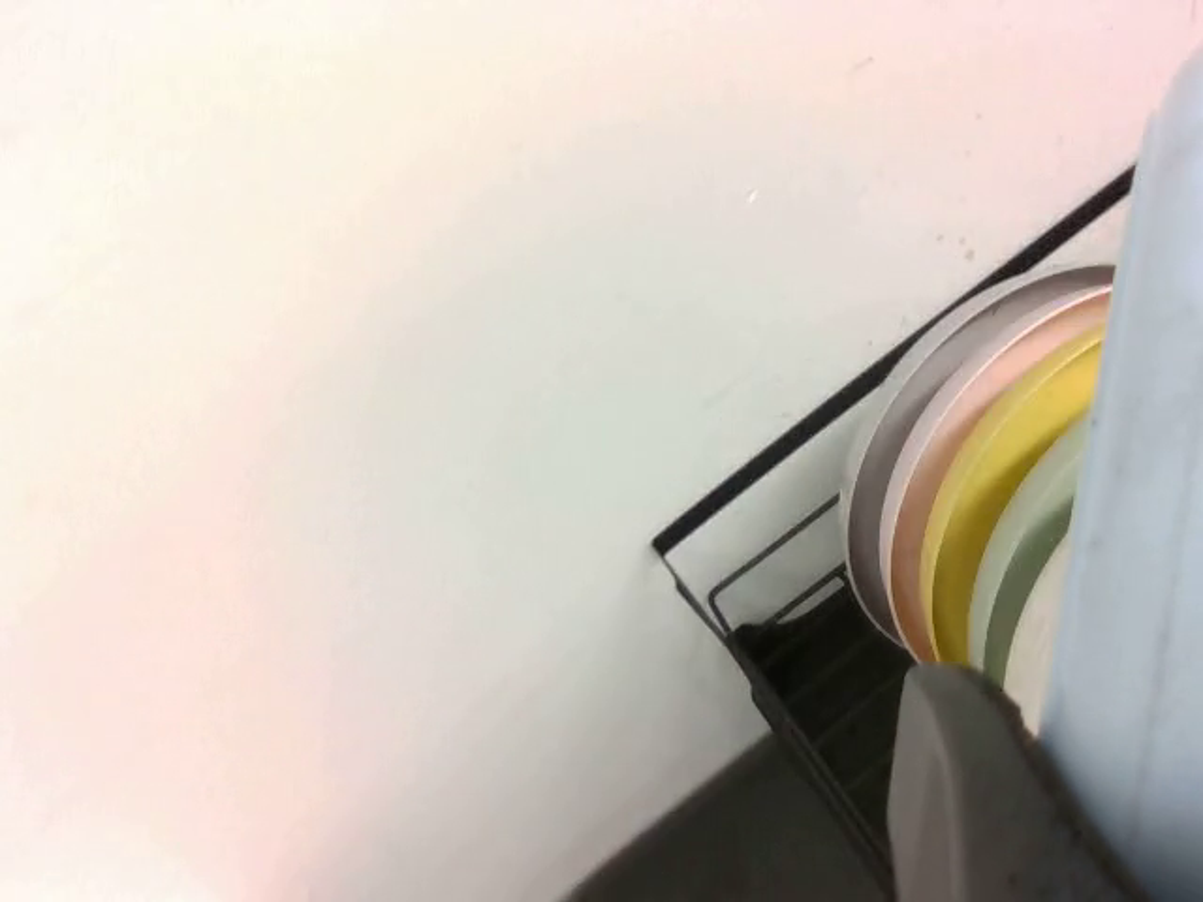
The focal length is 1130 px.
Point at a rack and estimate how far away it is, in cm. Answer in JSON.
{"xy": [824, 675], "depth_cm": 62.3}
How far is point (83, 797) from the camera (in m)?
0.54
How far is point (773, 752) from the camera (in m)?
0.65
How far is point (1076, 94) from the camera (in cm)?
50.6
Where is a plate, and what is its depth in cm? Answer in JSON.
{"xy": [1038, 408], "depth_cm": 41.1}
